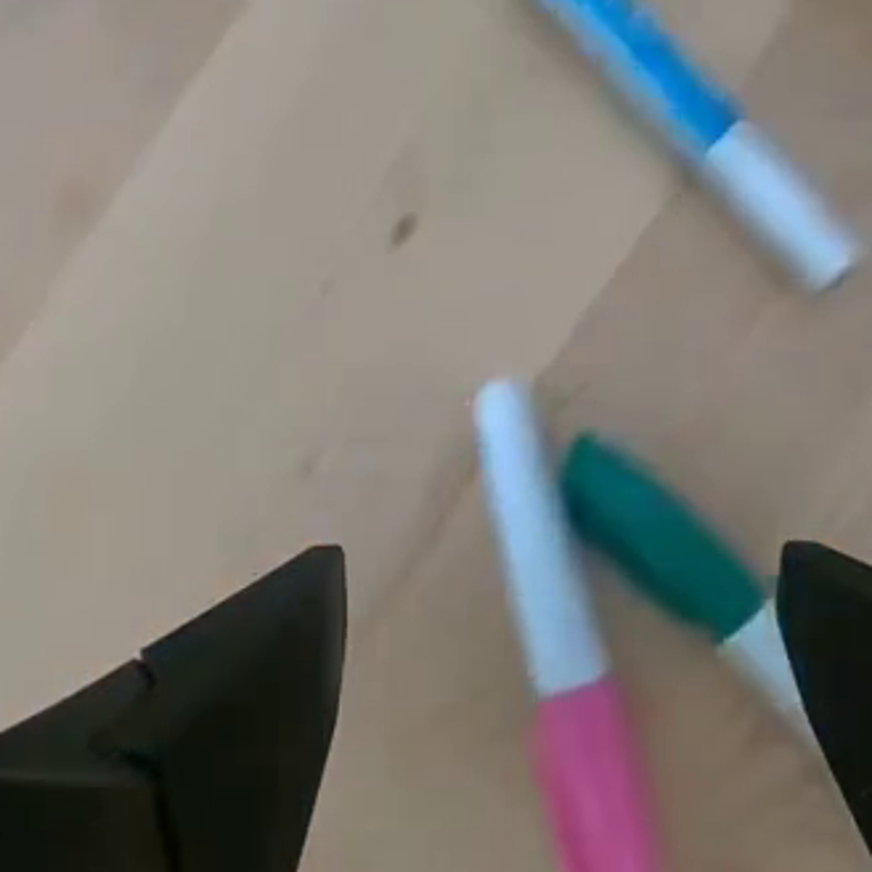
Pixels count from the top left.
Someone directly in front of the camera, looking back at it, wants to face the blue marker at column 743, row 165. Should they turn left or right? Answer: left
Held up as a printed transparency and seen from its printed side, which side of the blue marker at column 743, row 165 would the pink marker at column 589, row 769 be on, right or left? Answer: left
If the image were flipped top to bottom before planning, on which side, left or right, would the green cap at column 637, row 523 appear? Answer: right
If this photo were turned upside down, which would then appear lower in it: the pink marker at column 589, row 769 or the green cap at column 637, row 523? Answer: the green cap
